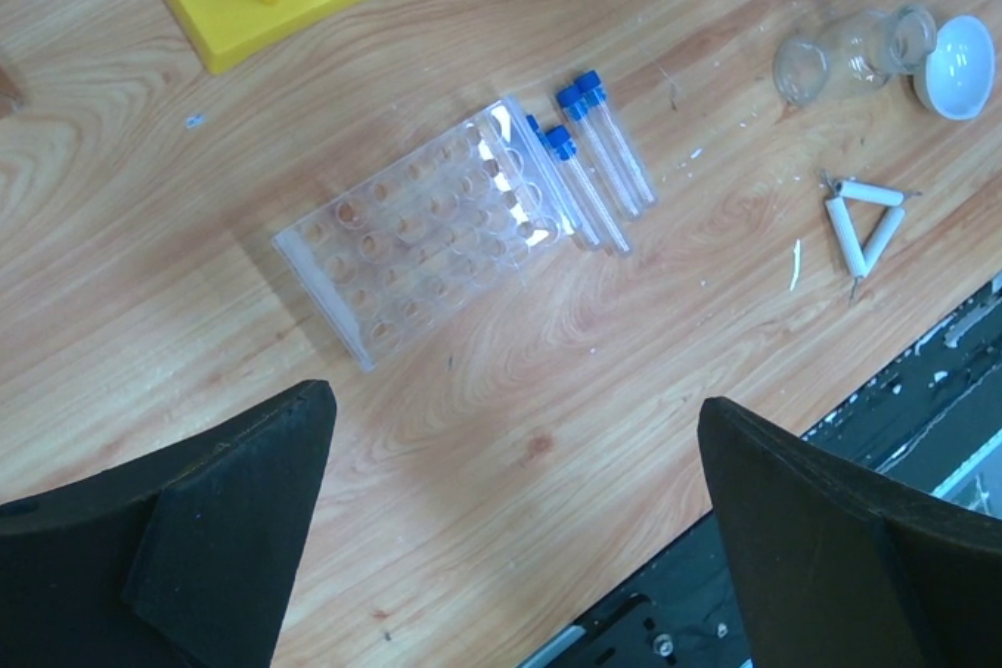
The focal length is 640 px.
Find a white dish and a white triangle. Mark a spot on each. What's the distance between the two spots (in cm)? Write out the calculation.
White dish: pixel (956, 68), depth ~ 41.8 cm
White triangle: pixel (866, 224), depth ~ 43.5 cm
Offset in the image plane ~ 11.4 cm
Depth offset = 43.5 - 41.8 = 1.7 cm
Total distance = sqrt(offset in the image plane**2 + depth offset**2) = sqrt(11.4**2 + 1.7**2) = 11.5 cm
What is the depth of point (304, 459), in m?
0.131
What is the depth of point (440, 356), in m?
0.349
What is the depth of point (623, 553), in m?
0.408
